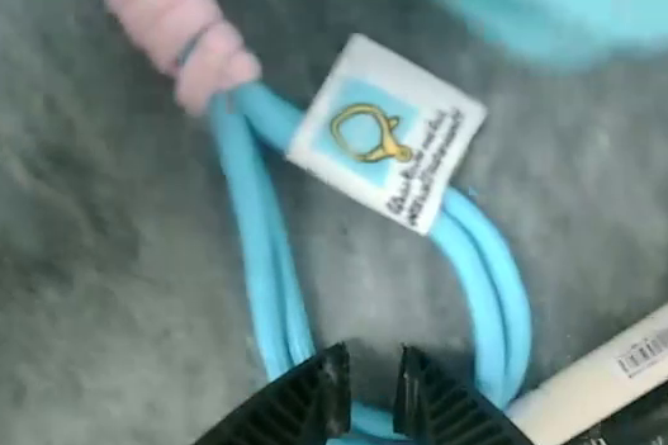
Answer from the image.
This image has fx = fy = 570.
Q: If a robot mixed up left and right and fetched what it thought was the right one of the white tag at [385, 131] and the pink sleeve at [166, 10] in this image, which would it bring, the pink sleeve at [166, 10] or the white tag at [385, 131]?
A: the pink sleeve
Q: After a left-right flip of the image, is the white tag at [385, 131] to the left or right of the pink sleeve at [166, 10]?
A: left
